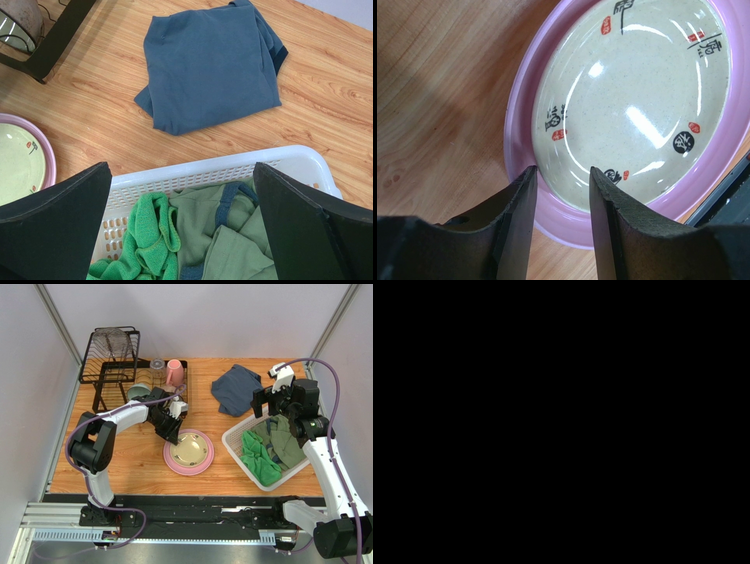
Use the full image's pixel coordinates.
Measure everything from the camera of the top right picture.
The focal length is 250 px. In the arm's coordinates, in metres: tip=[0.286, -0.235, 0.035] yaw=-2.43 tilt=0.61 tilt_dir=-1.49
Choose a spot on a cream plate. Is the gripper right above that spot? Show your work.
Cream plate: at (633, 99)
Where the gripper would land: (556, 166)
Gap right in the picture ≈ 0.058 m
Gap up in the picture ≈ 0.037 m
Picture right, in the arm's axes = (cos(yaw), sin(yaw)) = (cos(-2.43), sin(-2.43)) = (-0.757, -0.653)
Picture up, in the arm's axes = (-sin(yaw), cos(yaw)) = (0.653, -0.757)
Move = gap right × picture right + gap up × picture up = 0.058 × (-0.757, -0.653) + 0.037 × (0.653, -0.757) = (-0.020, -0.066) m
New position = tip + move = (0.286, -0.235) + (-0.020, -0.066) = (0.266, -0.301) m
Length of the move = √((-0.020)² + (-0.066)²) = 0.069 m
Lined up (within 0.02 m)? 0.069 ≥ 0.02, so no
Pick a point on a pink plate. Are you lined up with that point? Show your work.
Pink plate: at (747, 87)
Where the gripper would land: (556, 166)
Gap right in the picture ≈ 0.155 m
Gap up in the picture ≈ 0.042 m
Picture right, in the arm's axes = (cos(yaw), sin(yaw)) = (cos(-2.43), sin(-2.43)) = (-0.757, -0.653)
Picture up, in the arm's axes = (-sin(yaw), cos(yaw)) = (0.653, -0.757)
Move = gap right × picture right + gap up × picture up = 0.155 × (-0.757, -0.653) + 0.042 × (0.653, -0.757) = (-0.090, -0.133) m
New position = tip + move = (0.286, -0.235) + (-0.090, -0.133) = (0.196, -0.368) m
Length of the move = √((-0.090)² + (-0.133)²) = 0.161 m
Lined up (within 0.02 m)? 0.161 ≥ 0.02, so no
